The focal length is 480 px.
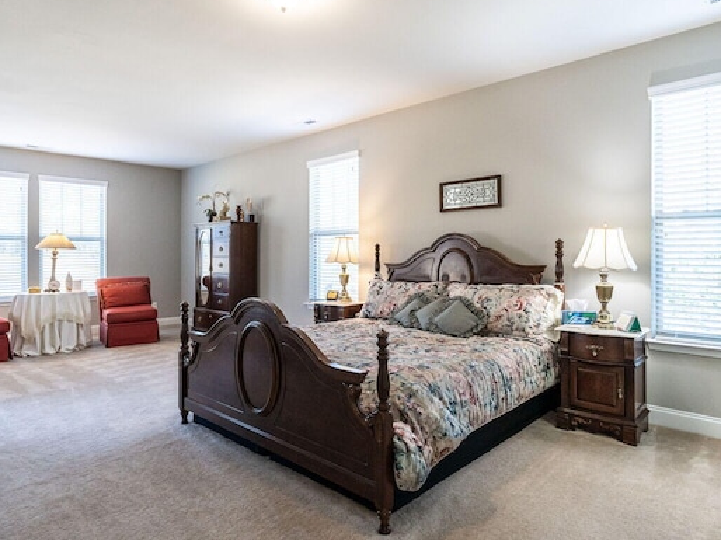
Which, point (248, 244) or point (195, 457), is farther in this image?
point (248, 244)

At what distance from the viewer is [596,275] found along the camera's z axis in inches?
146

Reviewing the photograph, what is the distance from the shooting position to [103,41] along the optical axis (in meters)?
3.43

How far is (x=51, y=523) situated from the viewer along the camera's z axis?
2.33 metres

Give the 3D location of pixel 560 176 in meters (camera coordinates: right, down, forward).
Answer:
(1.66, -0.78, 3.88)

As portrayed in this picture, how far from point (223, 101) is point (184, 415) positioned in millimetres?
2977

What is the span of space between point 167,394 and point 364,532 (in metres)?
2.76

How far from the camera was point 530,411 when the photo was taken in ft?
11.2

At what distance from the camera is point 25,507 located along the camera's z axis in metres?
2.49

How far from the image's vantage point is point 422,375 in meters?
2.49

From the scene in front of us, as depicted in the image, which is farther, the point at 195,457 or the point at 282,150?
the point at 282,150

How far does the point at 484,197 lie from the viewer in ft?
14.3

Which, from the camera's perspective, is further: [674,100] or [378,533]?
[674,100]

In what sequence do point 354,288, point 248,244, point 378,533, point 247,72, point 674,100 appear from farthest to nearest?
point 248,244 → point 354,288 → point 247,72 → point 674,100 → point 378,533

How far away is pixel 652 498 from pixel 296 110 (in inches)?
174

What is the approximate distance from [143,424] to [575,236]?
3622mm

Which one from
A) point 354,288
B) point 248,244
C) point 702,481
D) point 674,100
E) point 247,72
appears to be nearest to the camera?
point 702,481

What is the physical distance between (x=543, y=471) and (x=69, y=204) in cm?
737

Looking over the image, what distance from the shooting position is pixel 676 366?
338 cm

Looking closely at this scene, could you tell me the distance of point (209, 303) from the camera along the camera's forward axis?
683 centimetres

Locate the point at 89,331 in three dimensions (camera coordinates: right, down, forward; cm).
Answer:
(-367, 83, 665)

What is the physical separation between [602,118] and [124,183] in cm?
705

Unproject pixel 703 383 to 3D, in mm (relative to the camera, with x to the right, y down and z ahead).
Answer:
(2369, 781, 3264)
